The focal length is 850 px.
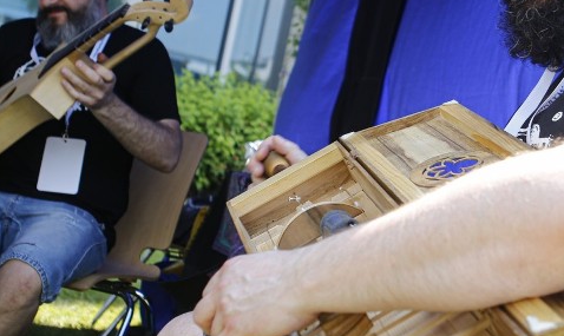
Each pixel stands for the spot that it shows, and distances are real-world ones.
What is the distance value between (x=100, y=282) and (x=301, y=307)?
89.2 inches

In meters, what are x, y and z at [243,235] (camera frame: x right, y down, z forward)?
(-0.08, 0.13, 1.72)

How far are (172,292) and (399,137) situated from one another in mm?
2344

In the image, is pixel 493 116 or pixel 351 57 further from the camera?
pixel 351 57

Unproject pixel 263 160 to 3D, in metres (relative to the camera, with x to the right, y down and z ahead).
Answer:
(-0.05, -0.02, 2.19)

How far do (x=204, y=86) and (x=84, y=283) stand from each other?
6285mm

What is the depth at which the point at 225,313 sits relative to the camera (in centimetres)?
137

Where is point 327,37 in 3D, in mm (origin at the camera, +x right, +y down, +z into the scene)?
(299, -862, 5550)

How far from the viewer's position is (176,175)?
3839 mm

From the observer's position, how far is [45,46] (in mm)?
3872

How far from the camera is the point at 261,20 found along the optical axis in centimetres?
1317

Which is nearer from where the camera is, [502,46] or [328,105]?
[502,46]

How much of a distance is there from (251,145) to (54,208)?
1.12 metres

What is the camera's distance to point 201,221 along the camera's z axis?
4.58 m

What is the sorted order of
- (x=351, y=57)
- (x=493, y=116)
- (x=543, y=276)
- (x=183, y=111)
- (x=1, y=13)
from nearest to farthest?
(x=543, y=276), (x=493, y=116), (x=351, y=57), (x=183, y=111), (x=1, y=13)

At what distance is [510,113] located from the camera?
3021 mm

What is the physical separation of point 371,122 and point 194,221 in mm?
1126

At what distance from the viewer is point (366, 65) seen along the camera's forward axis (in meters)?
4.53

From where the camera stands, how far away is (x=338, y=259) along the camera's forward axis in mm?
1254

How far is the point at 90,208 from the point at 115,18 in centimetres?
78

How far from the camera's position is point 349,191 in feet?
5.83

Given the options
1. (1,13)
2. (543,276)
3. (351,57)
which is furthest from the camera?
(1,13)

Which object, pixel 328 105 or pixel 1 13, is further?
pixel 1 13
